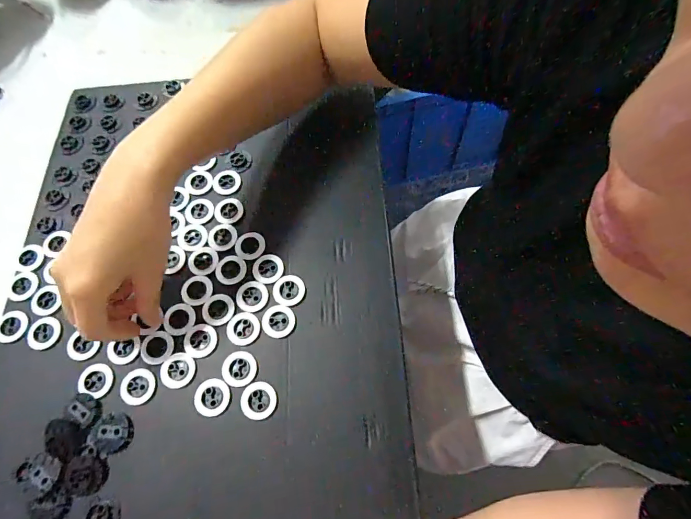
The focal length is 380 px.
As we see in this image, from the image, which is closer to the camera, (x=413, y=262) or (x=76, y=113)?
(x=76, y=113)

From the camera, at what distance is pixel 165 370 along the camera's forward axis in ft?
1.049

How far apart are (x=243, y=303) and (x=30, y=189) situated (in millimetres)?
266

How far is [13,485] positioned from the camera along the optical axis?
0.944ft

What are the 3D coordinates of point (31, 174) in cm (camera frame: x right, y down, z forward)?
(-33.1, -8.9, 40.2)

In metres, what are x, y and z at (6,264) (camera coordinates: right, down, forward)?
(-0.326, 0.005, 0.367)

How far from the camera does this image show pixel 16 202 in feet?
1.286

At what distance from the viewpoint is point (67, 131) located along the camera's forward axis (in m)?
0.421

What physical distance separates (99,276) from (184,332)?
9.2 centimetres

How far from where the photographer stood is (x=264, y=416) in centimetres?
30.4

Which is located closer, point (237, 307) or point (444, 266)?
point (237, 307)

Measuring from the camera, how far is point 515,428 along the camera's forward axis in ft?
1.532

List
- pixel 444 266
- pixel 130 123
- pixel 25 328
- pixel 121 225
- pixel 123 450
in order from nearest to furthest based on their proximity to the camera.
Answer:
pixel 121 225
pixel 123 450
pixel 25 328
pixel 130 123
pixel 444 266

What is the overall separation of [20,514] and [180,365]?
0.144 m

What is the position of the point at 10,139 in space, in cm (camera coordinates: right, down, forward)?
(-37.6, -13.5, 42.8)

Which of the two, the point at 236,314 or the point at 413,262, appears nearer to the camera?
the point at 236,314

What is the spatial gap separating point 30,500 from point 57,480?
2.1cm

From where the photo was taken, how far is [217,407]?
1.012ft

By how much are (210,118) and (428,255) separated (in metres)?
0.366

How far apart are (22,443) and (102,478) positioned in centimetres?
7.4

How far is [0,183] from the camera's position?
0.401m

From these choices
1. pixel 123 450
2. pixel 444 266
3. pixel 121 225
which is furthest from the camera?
pixel 444 266

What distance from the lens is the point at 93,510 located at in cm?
27.9
